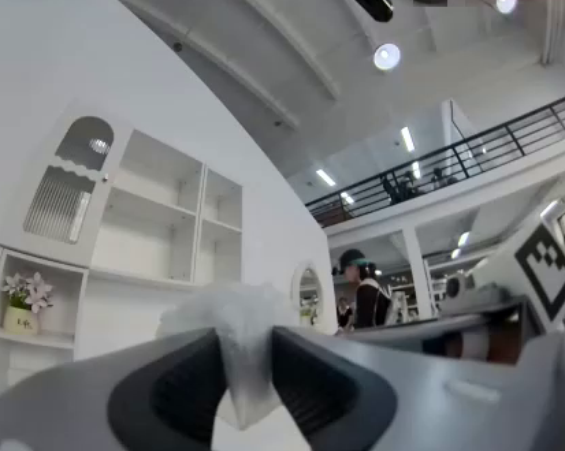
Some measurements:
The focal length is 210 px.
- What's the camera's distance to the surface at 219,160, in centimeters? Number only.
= 155
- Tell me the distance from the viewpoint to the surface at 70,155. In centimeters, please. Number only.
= 48
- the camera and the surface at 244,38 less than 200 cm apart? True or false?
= false
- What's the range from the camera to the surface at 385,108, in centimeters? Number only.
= 515
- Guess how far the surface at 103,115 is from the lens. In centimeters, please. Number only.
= 60
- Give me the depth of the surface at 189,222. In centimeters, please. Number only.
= 93
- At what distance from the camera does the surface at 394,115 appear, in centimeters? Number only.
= 530
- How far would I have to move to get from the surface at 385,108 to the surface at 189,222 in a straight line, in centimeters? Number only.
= 626
